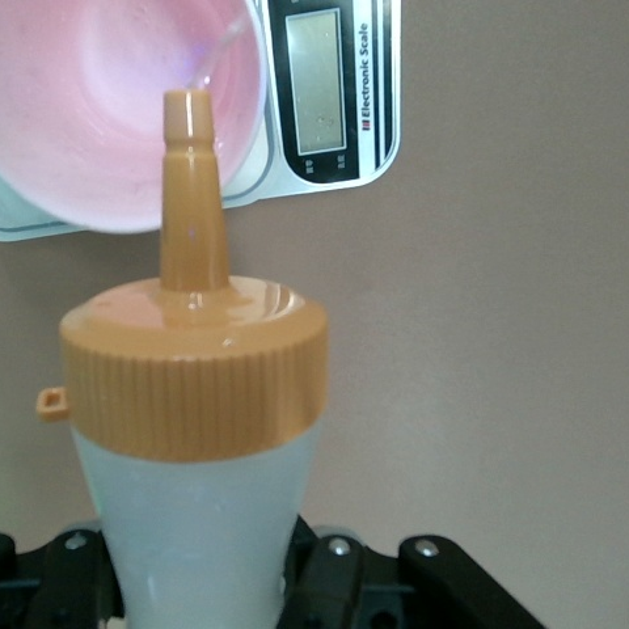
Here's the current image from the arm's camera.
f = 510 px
**Question:** In a horizontally flipped copy of this image, which side of the thin nozzle at (195, 248) would the pink cup at (58, 81) be on, left or right?
1) left
2) right
**Answer:** 2) right

**Question:** In a Ken Burns effect going from the thin nozzle at (195, 248) to the pink cup at (58, 81), does the view drift right or left?
1) left
2) right
**Answer:** 1) left

**Question:** Scanning this photo from top to bottom, which do you reach first, the thin nozzle at (195, 248) or the pink cup at (58, 81)?
1) the pink cup
2) the thin nozzle
**Answer:** 1) the pink cup

